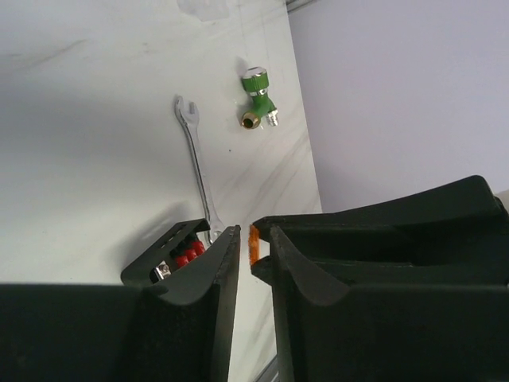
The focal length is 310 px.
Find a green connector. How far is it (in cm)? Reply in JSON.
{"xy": [255, 79], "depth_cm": 46.2}
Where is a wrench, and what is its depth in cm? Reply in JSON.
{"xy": [186, 111], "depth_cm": 34.6}
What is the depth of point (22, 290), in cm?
3.4
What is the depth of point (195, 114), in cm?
35.9
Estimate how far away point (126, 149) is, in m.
0.271
